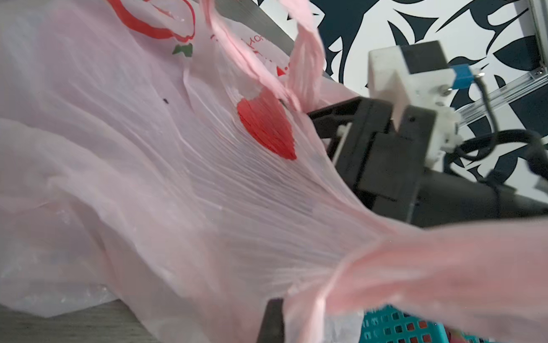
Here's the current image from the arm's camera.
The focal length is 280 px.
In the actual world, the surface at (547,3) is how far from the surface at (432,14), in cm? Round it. about 23 centimetres
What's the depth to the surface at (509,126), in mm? about 759 millimetres
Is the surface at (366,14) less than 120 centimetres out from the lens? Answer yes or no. yes
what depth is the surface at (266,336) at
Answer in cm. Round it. about 8 centimetres
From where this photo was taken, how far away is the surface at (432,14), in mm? about 595 millimetres
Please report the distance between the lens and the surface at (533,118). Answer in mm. about 724 millimetres
